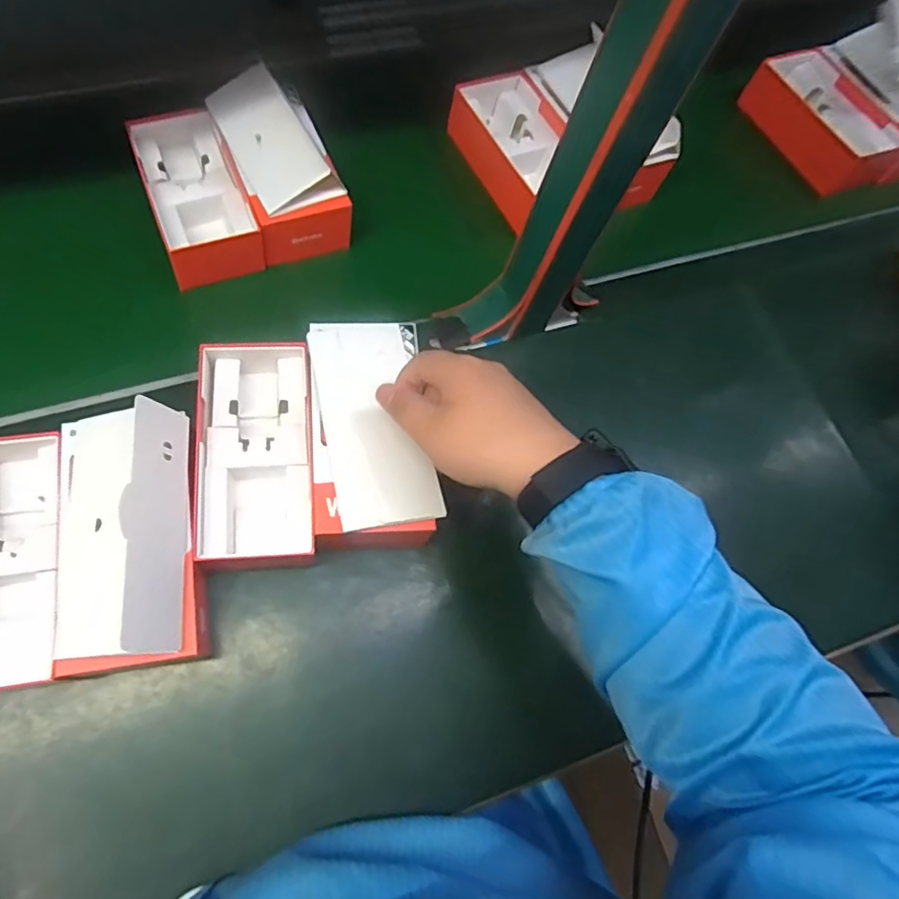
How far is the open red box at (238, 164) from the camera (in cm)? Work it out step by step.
Endpoints: (253, 65), (319, 256)
Real size ≈ 20.4 cm
Size in pixels = √((319 − 253)² + (256 − 65)²) = 202 px
Focal length ≈ 570 px
Distance = focal length × real size / size in pixels = 570 × 20.4 / 202 = 57.6 cm
